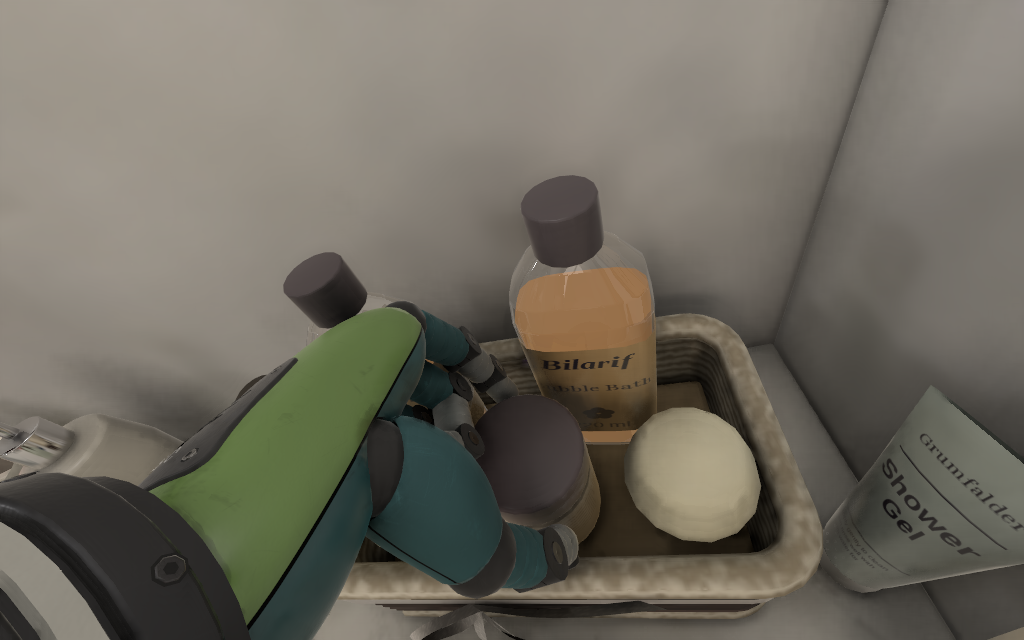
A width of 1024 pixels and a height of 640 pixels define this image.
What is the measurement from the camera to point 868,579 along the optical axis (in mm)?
194

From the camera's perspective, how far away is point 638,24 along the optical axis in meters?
0.161

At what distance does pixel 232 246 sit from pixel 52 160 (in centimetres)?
7.6

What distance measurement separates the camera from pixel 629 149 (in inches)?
7.81

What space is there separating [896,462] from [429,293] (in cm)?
23.9

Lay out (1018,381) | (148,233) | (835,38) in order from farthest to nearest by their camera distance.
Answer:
(148,233) → (835,38) → (1018,381)

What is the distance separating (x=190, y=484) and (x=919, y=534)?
0.233m

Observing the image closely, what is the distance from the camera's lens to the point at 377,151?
0.631 feet

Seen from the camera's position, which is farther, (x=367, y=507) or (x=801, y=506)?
(x=801, y=506)

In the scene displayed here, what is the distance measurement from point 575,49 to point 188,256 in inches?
9.10

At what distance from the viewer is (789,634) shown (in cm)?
21.3

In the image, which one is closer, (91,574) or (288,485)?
(91,574)

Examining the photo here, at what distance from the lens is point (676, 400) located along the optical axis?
25.4cm

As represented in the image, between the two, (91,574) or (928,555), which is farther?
(928,555)

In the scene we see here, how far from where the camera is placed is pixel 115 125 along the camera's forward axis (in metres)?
0.178

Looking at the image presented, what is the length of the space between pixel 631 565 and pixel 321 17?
24.4 centimetres

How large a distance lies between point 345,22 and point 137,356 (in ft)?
0.931

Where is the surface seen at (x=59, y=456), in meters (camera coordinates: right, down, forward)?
(-0.291, 0.088, 0.262)

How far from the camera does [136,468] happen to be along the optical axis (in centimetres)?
28.3

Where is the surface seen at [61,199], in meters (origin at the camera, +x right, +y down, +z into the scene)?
(-0.223, -0.060, 0.202)

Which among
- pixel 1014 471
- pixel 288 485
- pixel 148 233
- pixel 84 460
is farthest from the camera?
pixel 84 460

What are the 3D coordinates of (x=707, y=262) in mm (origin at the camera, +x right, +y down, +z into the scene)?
(123, -36, 256)

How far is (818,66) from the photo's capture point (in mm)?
176
